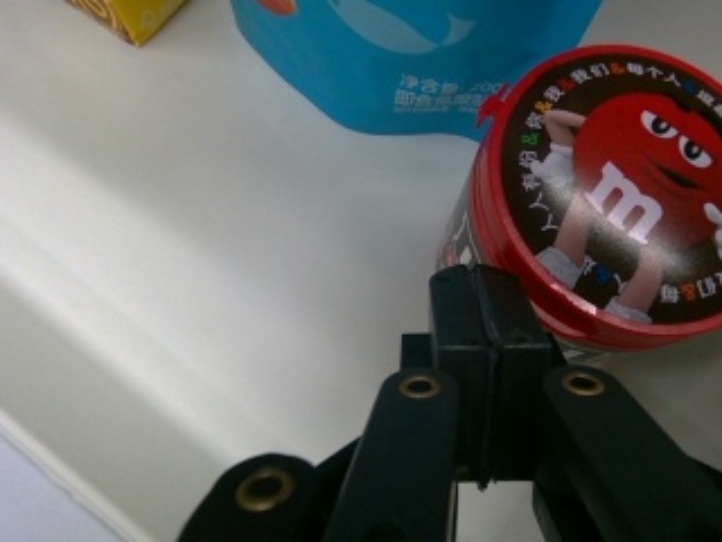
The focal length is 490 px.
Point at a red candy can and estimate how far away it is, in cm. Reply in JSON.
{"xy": [639, 179], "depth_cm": 10.7}
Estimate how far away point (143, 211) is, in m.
0.16
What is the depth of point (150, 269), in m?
0.15
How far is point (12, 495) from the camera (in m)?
0.14
